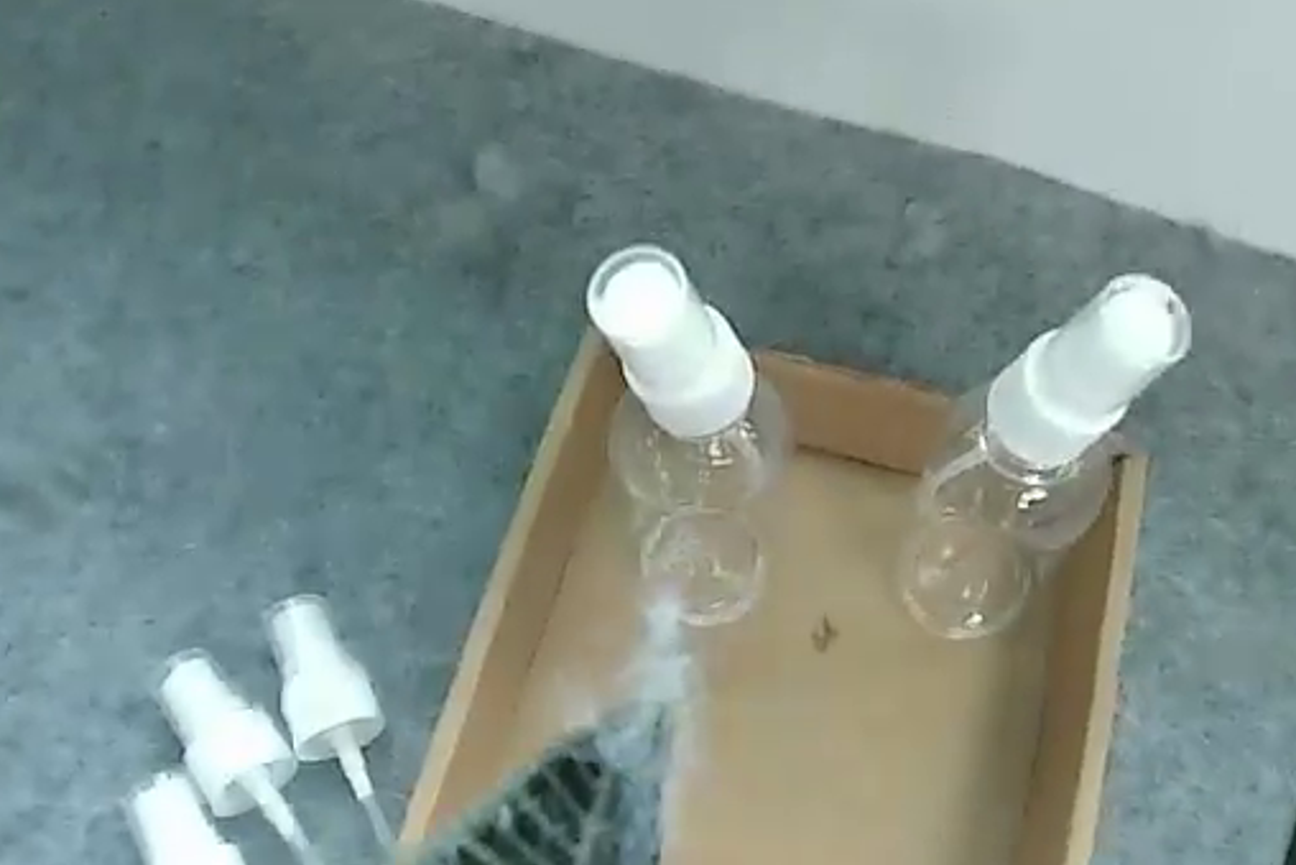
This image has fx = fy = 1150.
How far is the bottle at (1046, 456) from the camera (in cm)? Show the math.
Actual span ≈ 3.9 cm
Opposite edges: (958, 408), (1108, 490)
Apparent span = √((1108 − 958)² + (490 − 408)²) = 171 px
Depth = focal length × actual span ÷ apparent span = 1150 × 3.9 ÷ 171 = 26.2 cm
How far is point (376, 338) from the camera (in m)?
0.356
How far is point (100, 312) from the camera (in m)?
0.356
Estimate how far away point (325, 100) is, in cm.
38.9
